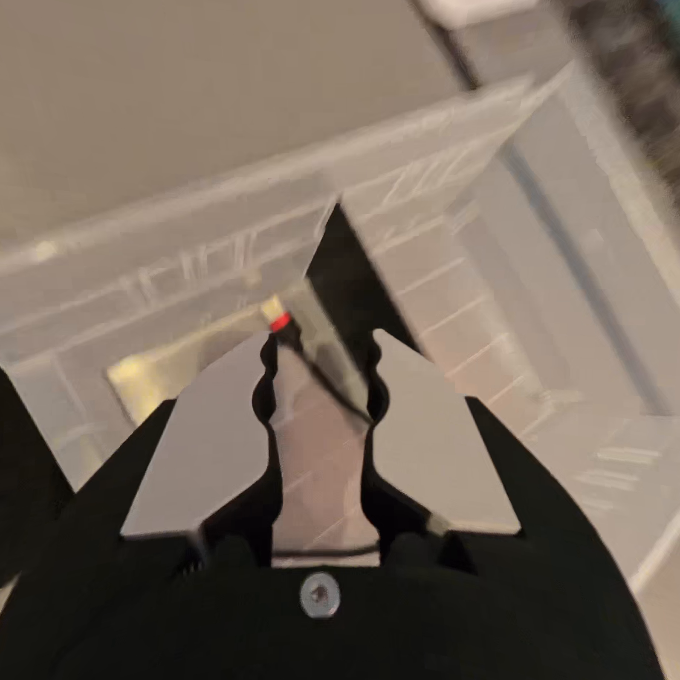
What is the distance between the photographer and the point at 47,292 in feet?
0.34

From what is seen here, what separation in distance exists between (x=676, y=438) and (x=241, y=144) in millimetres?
326

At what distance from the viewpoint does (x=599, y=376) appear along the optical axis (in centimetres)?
29.8

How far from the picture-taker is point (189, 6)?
9.49 inches

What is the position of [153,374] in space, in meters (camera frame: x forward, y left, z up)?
(0.188, 0.106, -0.020)

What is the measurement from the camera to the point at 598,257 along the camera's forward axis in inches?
13.32

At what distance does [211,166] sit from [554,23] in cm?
40.7

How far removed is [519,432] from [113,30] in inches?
15.34

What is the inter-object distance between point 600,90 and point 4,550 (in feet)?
2.00

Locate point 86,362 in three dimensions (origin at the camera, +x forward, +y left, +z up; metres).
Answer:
(0.158, 0.122, -0.011)

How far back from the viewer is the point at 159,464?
0.237ft

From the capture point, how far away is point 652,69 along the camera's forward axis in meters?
1.93

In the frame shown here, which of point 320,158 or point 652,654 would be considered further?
point 320,158

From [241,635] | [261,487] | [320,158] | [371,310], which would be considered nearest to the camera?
[241,635]

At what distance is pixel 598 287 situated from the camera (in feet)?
1.08

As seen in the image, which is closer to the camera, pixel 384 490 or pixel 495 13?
pixel 384 490

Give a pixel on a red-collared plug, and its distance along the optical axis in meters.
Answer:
[277,316], 0.218 meters

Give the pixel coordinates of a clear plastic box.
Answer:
[181, 221]

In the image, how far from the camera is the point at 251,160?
235 millimetres
